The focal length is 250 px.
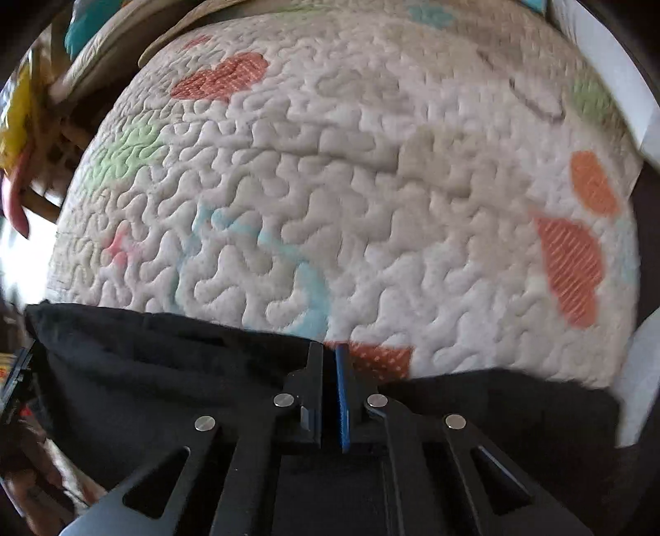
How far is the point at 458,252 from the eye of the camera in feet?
0.419

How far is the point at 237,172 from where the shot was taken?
14.0cm

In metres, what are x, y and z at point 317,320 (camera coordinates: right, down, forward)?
(-0.005, 0.019, 0.130)

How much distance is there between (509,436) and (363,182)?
0.169 m

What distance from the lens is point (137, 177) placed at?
14.0cm

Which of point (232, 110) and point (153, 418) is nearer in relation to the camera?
point (153, 418)

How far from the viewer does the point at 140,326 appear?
0.121 m

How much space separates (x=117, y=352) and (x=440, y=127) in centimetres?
25.5

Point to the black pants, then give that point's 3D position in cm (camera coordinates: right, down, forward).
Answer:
(144, 371), at (-10.4, 5.0, 11.2)

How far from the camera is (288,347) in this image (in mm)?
123

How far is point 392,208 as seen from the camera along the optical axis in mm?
133

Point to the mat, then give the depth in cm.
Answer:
[350,185], 13.5 cm

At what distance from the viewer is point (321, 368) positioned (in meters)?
0.097

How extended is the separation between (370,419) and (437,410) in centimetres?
5.6

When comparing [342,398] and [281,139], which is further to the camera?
[281,139]

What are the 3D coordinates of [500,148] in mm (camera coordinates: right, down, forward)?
(123, -95, 128)

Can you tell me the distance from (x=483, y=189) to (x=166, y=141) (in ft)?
0.741

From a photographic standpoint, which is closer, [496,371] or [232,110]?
[496,371]

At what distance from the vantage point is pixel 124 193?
13.9 centimetres
